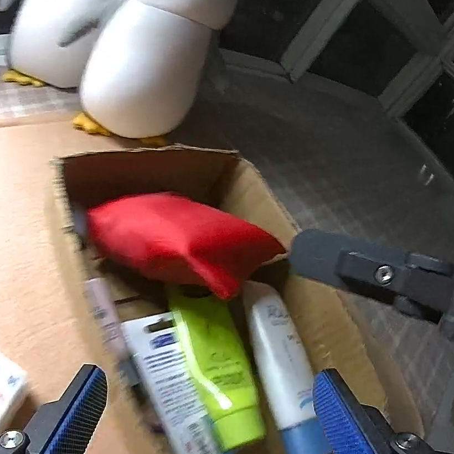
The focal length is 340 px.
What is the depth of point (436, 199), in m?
0.82
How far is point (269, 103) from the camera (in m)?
0.58
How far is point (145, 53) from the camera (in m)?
0.25
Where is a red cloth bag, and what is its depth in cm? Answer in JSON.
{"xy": [175, 238], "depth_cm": 20.0}
